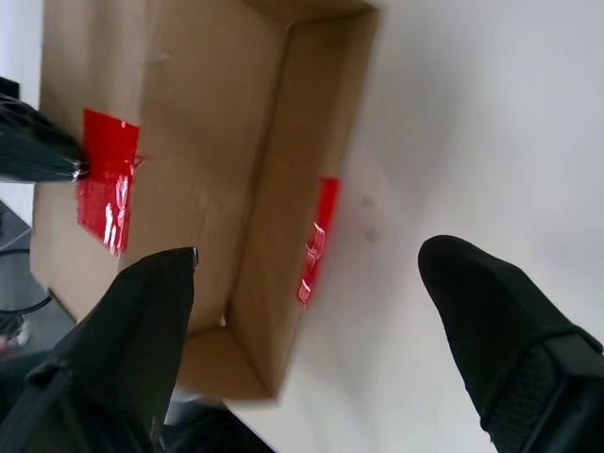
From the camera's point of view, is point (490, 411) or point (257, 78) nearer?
point (490, 411)

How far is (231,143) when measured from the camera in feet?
0.492

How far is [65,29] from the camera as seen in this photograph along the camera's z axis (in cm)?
14.1

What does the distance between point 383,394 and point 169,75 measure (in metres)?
0.142

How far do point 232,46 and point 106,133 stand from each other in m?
0.054

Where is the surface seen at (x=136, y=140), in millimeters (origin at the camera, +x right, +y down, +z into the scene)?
(-51, -25, 120)

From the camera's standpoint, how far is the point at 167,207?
13.8 cm

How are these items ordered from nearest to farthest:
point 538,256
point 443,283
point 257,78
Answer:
point 443,283
point 538,256
point 257,78

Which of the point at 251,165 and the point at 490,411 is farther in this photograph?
the point at 251,165

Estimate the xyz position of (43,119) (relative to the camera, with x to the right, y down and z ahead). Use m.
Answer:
(-0.094, -0.037, 0.140)

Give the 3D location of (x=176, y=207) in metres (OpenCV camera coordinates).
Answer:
(-0.044, -0.004, 0.140)

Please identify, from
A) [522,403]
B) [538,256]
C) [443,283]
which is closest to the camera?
[522,403]

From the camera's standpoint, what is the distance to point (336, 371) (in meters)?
0.161

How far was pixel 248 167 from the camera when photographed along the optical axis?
160 millimetres

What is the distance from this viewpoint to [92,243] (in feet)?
0.466

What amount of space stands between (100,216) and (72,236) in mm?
27

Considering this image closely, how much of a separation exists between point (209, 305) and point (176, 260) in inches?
3.63

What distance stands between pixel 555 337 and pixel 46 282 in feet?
0.647

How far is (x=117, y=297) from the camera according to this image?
2.65 inches

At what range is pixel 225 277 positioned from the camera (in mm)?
173

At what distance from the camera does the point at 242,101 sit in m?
0.146

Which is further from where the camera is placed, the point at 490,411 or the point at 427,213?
the point at 427,213

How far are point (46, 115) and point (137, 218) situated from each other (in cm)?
7.2
